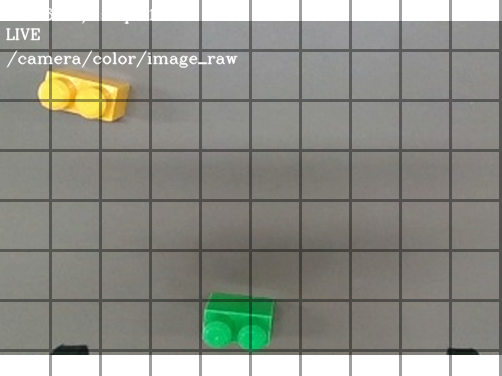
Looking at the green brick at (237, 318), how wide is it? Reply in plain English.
roughly 0.06 m
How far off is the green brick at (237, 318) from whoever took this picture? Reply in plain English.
The depth is 0.55 m.
